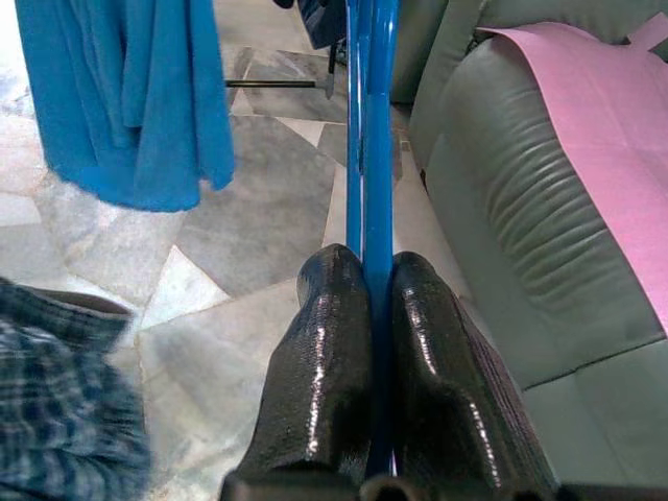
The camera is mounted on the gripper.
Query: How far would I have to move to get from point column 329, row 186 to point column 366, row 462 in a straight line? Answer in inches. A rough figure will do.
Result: 39
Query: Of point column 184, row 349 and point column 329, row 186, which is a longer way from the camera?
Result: point column 329, row 186
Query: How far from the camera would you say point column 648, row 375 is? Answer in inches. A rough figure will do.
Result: 21
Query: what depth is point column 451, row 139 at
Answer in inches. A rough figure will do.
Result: 32
